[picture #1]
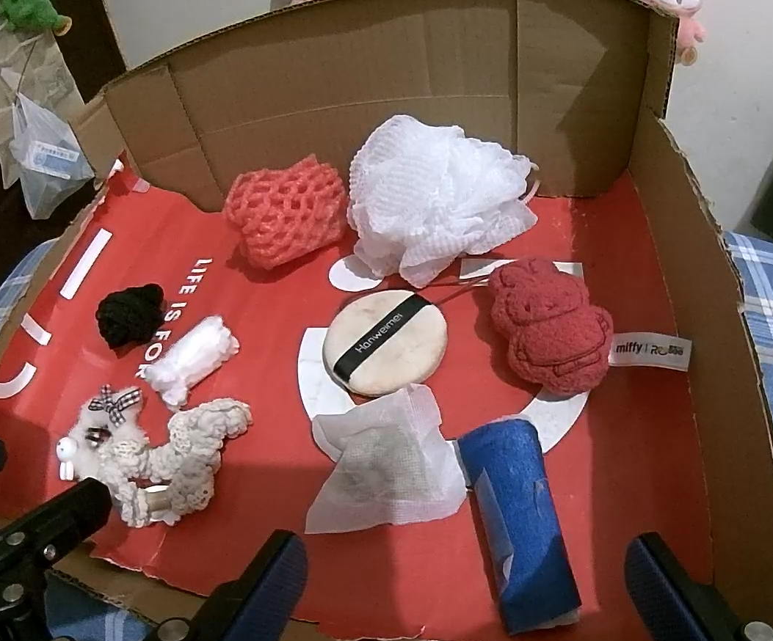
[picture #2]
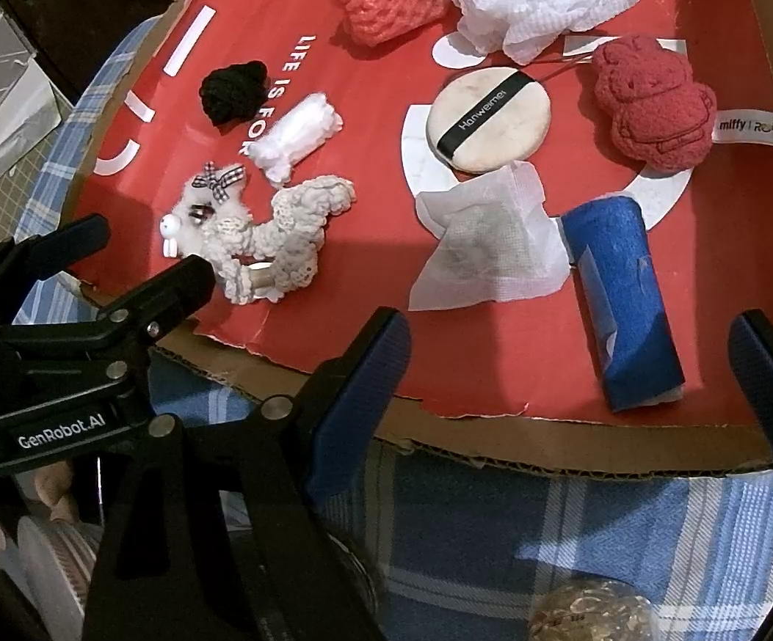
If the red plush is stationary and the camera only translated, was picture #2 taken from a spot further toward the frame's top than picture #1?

No

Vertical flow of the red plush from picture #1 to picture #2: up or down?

Up

